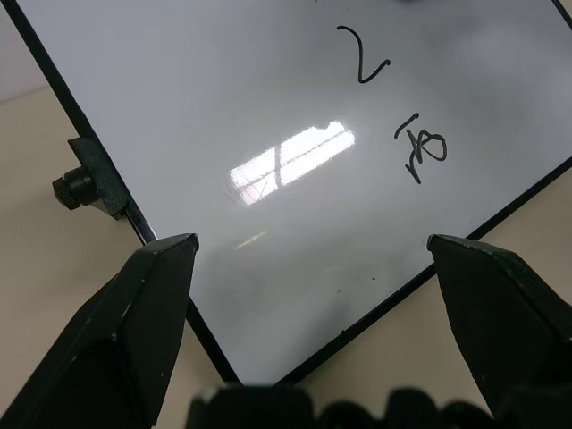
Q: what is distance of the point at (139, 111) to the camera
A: About 14.1 centimetres
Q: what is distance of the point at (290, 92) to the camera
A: About 15.8 centimetres
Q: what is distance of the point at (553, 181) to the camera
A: About 18.8 centimetres
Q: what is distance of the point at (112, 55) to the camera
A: About 14.2 centimetres
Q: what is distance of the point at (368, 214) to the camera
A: About 15.6 centimetres
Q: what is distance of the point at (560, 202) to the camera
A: About 18.0 centimetres
